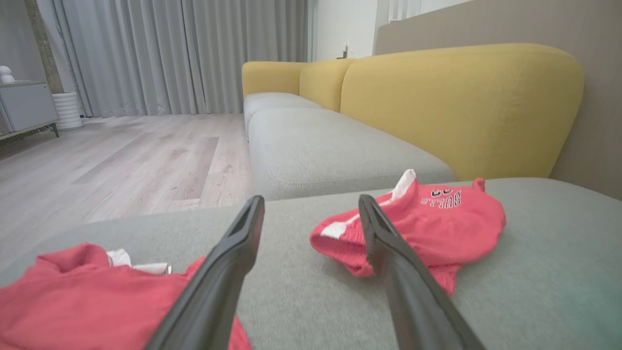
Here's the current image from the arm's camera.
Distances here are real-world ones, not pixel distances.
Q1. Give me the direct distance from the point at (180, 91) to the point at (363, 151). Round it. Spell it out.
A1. one hundred twenty-nine inches

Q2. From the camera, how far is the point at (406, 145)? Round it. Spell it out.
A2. thirty-two inches

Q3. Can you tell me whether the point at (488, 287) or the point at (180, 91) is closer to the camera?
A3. the point at (488, 287)

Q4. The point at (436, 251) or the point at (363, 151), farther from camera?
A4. the point at (363, 151)

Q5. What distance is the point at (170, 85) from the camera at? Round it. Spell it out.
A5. one hundred twenty inches

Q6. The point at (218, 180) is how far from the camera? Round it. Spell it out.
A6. fifty-three inches

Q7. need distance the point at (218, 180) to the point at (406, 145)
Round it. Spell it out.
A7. forty inches

